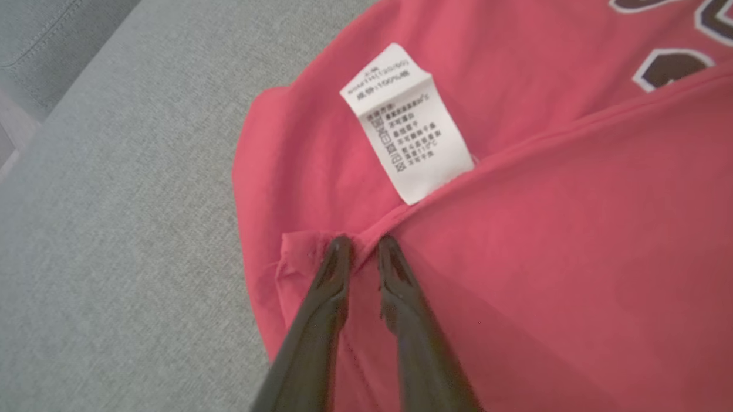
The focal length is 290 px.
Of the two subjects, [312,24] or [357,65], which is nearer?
[357,65]

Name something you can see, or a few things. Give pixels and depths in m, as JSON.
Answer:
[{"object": "care label", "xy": [407, 128], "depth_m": 0.095}]

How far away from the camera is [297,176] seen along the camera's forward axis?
0.345ft

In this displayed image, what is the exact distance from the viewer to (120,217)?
0.445 feet

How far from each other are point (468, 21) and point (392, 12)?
3.1 centimetres

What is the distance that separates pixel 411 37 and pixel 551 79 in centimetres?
5.5

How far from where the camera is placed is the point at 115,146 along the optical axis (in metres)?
0.150

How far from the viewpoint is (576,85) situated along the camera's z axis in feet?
0.344

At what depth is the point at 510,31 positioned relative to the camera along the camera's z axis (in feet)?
0.368

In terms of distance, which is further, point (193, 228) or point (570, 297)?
point (193, 228)

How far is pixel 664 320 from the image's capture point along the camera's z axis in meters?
0.085

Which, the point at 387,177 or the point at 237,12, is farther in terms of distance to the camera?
the point at 237,12

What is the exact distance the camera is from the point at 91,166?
0.495 feet

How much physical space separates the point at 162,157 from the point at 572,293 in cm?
18.2

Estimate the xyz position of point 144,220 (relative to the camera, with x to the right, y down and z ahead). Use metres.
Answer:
(-0.105, 0.007, 0.132)

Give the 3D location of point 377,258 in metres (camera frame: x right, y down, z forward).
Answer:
(0.004, 0.018, 0.098)

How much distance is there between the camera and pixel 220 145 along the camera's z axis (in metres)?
0.133
